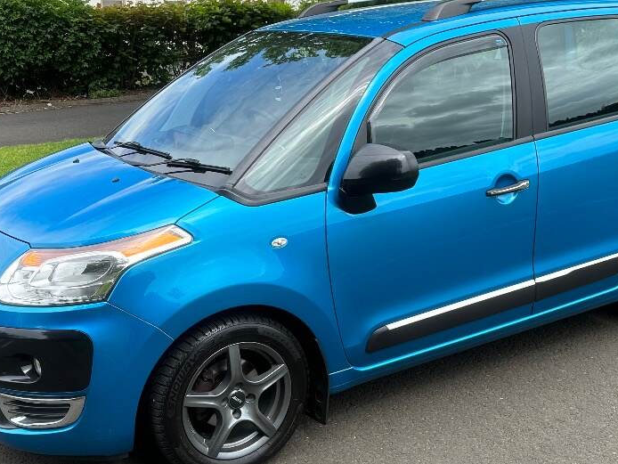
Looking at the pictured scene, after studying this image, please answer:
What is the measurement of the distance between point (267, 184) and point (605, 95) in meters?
1.96

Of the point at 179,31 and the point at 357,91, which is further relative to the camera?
the point at 179,31

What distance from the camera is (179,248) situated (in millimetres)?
3708

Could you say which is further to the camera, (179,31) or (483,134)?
(179,31)

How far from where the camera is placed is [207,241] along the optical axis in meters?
3.75

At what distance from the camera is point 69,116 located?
15.6 meters

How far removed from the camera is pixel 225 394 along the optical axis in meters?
3.88

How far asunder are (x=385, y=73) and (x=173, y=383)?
1.63m

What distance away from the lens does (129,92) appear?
59.5 feet

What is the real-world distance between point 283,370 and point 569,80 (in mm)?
2069

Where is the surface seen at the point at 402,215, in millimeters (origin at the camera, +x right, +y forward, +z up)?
(398, 4167, 68)

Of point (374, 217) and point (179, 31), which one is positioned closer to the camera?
point (374, 217)

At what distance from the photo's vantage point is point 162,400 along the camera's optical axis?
3715 millimetres

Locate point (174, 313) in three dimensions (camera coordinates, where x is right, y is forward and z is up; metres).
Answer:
(-0.50, 3.66, -0.30)

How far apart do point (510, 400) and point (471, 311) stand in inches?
19.9

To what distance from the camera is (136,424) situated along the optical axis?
3.81 meters

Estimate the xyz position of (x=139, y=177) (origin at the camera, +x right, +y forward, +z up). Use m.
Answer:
(-0.73, 4.21, 0.23)

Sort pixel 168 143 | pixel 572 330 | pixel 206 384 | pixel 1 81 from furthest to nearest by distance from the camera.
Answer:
pixel 1 81, pixel 572 330, pixel 168 143, pixel 206 384

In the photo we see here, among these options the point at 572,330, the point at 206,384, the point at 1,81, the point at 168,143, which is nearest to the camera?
the point at 206,384

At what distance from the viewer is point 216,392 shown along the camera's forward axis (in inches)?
153

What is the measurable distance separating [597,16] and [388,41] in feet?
4.18

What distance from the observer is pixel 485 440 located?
167 inches

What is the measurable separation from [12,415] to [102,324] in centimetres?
55
